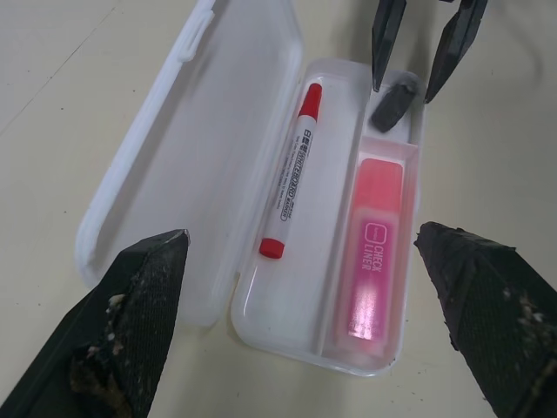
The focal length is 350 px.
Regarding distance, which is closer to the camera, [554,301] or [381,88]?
[554,301]

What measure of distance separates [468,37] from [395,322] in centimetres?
16.7

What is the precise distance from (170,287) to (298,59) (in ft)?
0.631

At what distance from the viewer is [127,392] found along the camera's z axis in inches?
2.49

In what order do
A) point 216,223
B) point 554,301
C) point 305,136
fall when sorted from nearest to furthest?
point 554,301 < point 216,223 < point 305,136

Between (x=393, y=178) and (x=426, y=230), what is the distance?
0.111 m

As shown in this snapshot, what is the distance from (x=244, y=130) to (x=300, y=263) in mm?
80

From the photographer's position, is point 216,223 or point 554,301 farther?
point 216,223

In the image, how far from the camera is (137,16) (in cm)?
28.6

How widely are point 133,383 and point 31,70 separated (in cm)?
29.1

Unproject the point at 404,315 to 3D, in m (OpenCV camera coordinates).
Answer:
(0.064, 0.053, 0.175)

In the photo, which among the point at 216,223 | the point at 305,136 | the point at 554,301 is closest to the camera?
the point at 554,301

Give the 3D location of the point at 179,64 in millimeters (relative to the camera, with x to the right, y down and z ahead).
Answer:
(-37, -55, 127)

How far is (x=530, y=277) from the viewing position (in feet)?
0.220

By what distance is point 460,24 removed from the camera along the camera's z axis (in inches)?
7.67

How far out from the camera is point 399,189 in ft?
0.664

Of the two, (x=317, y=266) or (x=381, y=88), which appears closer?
(x=317, y=266)

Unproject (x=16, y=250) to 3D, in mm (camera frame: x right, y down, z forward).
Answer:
(-157, 23, 203)

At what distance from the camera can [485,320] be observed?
0.072 meters

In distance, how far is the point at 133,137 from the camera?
0.381 feet

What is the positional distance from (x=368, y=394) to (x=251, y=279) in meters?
0.083

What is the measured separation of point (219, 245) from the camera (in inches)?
6.85

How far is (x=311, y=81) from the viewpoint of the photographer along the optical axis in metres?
0.244
